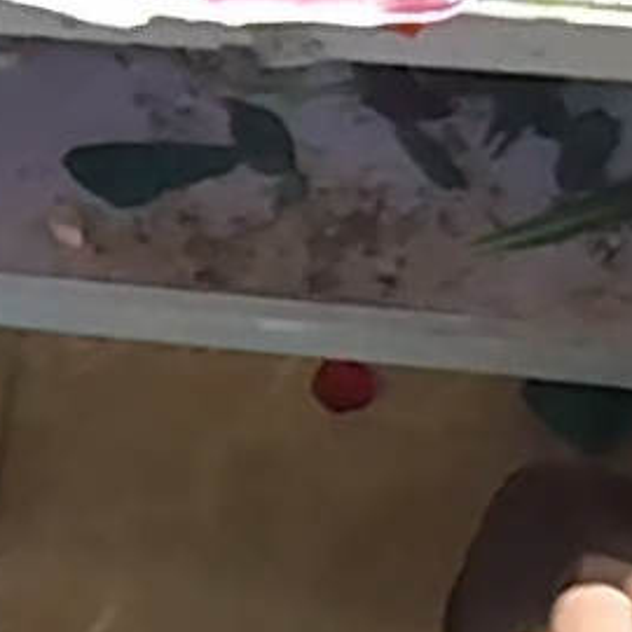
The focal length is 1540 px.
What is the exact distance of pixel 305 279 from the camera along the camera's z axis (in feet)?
1.743

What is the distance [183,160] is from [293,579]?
0.586 meters

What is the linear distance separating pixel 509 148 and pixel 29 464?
2.152 feet

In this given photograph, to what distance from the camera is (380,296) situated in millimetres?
530

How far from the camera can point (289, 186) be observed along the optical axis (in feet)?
1.799

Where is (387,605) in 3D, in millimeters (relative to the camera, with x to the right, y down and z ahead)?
(50, 201, 1096)

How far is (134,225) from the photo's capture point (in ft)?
1.789

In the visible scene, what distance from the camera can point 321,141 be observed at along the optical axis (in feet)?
1.822

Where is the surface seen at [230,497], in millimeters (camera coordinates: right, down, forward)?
(-60, 126, 1093)

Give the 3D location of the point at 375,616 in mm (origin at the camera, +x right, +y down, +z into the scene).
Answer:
(42, 209, 1093)

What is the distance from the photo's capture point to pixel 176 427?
1096mm

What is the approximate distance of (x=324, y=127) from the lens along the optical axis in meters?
0.557

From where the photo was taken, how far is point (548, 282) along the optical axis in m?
0.525

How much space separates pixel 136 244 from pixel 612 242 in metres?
0.166

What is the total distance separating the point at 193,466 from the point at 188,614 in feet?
0.330

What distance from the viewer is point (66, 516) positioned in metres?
1.103

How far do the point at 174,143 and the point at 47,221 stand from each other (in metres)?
0.054
